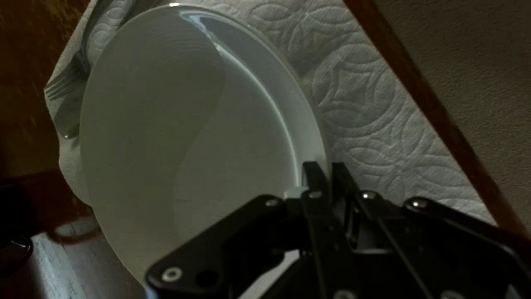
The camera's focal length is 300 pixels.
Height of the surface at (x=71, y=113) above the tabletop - 0.017 m
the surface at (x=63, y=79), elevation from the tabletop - 0.016 m
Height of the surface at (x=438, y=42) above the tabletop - 0.000 m
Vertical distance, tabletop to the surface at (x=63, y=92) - 0.017 m
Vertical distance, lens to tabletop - 0.189 m
